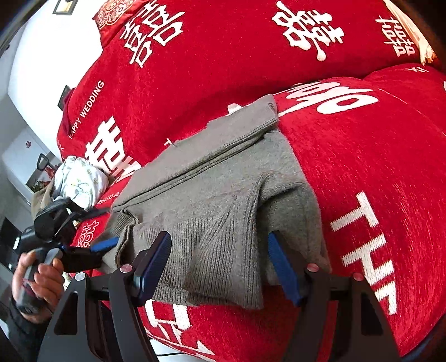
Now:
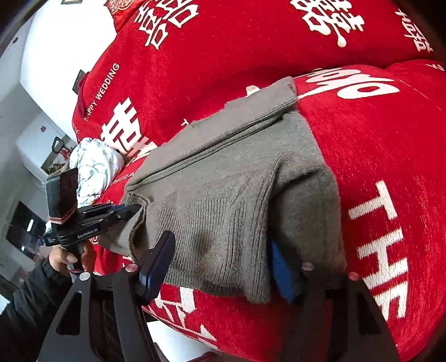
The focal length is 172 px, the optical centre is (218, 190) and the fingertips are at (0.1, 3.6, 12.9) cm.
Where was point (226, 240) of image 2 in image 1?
[214, 256]
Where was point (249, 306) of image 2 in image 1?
[242, 318]
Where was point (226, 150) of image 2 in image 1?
[210, 171]
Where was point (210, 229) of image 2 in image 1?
[199, 247]
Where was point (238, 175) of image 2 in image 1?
[223, 194]
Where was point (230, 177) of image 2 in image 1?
[215, 197]
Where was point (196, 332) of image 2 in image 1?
[193, 348]
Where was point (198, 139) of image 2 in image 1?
[182, 160]
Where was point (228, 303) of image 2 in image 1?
[221, 317]
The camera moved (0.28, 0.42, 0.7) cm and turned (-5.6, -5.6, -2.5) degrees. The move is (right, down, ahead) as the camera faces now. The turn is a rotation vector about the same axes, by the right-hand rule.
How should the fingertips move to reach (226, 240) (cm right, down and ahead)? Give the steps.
In image 1: (214, 256)
Lens distortion: small
Without the rotation = (214, 256) rotated by (5.6, 5.6, 2.5) degrees = (228, 238)
Shift in x = 228 - 226 = 2 px, too small to triangulate
Estimated depth: about 11.0 cm
Right of the camera = (x - centre x) * depth / focal length = (226 - 218) * 11.0 / 172 = 0.5 cm
Down from the camera = (y - centre y) * depth / focal length = (240 - 190) * 11.0 / 172 = 3.2 cm
Offset = (right, down, depth) - fingertips = (0.5, 3.2, 11.0) - (0.1, 3.6, 12.9) = (0.4, -0.4, -1.9) cm
If I closed now, would that point be between the fingertips? yes
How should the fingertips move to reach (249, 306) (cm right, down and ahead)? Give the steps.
In image 1: (242, 318)
Lens distortion: too large to triangulate
Estimated depth: about 11.4 cm
Right of the camera: about 2.5 cm
Down from the camera: about 9.3 cm
Offset = (right, down, depth) - fingertips = (2.5, 9.3, 11.4) - (0.1, 3.6, 12.9) = (2.4, 5.7, -1.5) cm
If I closed now, would that point be between the fingertips? no
